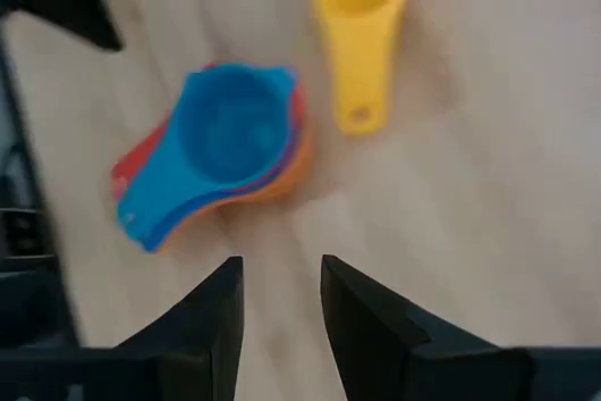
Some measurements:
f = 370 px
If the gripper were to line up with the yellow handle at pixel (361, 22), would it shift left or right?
right
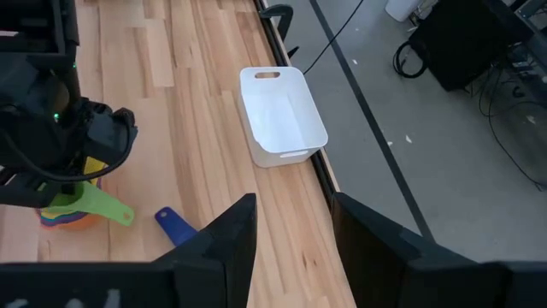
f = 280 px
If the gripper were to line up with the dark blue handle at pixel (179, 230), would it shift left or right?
left
